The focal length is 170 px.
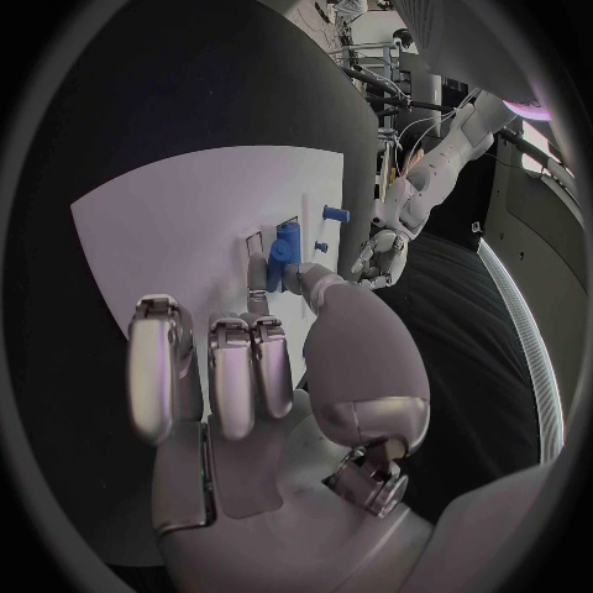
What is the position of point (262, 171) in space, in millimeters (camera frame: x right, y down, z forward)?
(-31, -103, 151)

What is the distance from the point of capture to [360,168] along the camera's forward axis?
0.404 m

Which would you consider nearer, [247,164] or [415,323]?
[247,164]

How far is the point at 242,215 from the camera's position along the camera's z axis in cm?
14.7

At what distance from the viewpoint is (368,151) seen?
44.6 centimetres

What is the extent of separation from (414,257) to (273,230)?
1.669 m

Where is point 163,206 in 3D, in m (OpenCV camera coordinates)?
(-0.090, -0.050, 0.088)

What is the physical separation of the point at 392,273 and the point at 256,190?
371mm

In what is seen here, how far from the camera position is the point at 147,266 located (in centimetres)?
8.8

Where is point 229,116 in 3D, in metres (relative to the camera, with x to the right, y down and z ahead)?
(-0.055, -0.124, 0.104)

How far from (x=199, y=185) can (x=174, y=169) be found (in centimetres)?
2.2

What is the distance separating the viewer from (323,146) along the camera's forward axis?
9.02 inches

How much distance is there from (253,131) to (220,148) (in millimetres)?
42

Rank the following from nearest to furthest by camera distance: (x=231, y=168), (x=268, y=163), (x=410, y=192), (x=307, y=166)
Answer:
(x=231, y=168)
(x=268, y=163)
(x=307, y=166)
(x=410, y=192)

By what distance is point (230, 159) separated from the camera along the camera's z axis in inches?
4.71

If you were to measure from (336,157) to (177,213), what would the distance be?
0.957 feet

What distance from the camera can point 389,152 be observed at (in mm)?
1158

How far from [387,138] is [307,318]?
158.9 cm

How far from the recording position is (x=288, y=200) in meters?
0.194

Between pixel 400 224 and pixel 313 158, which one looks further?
pixel 400 224

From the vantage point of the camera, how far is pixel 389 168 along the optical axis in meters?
1.239

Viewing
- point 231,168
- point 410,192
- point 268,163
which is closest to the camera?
point 231,168

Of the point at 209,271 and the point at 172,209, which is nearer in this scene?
the point at 172,209
